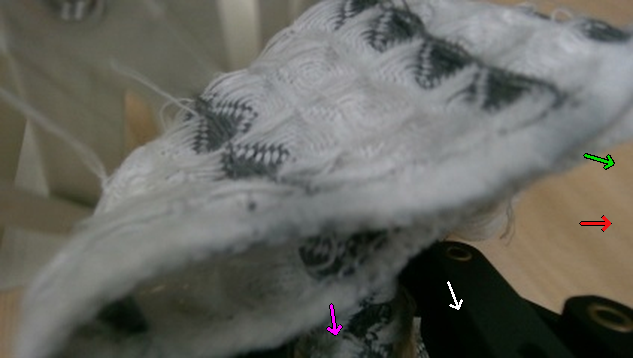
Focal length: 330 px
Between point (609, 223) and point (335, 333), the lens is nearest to point (335, 333).
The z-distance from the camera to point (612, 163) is 15 cm.
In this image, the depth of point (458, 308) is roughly 6 cm.
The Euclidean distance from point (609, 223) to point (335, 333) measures 13 cm.
